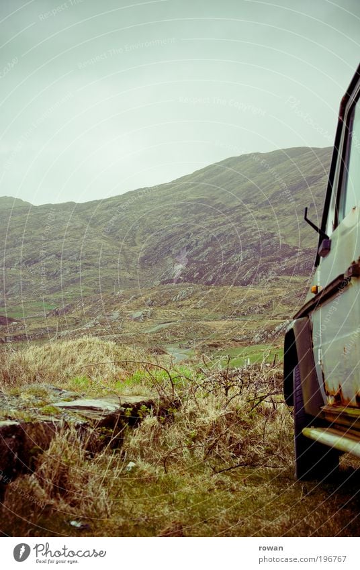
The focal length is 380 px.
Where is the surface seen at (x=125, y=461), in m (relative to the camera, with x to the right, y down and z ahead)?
(-0.46, 1.47, 3.14)

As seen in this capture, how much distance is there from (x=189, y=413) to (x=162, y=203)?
42343 millimetres

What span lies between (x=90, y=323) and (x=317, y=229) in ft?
59.2

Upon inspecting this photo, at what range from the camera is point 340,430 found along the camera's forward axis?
2.17 metres

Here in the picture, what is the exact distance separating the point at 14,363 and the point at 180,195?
42903 millimetres

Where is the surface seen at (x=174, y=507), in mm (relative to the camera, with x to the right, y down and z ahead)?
(-33, 1476, 2490)

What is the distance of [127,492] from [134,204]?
51994 mm

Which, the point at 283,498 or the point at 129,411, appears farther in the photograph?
the point at 129,411

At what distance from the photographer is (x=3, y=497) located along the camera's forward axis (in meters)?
2.29

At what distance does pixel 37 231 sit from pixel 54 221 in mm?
6849

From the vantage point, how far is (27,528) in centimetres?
213

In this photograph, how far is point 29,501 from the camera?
2.29 metres

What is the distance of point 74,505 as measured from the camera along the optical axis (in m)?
2.35

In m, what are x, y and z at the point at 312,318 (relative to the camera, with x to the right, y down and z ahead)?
(1.02, 0.26, 2.88)

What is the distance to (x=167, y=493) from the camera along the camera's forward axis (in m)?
2.71

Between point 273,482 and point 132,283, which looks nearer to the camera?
point 273,482

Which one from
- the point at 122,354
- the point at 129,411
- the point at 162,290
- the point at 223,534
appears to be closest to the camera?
the point at 223,534

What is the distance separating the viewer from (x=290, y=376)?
3.74 metres

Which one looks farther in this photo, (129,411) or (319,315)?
(129,411)

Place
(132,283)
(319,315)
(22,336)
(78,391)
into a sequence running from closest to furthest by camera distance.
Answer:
(319,315)
(78,391)
(22,336)
(132,283)

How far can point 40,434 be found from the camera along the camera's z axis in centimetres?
269

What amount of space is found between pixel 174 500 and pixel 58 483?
792mm

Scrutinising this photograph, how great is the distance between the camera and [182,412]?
408 centimetres
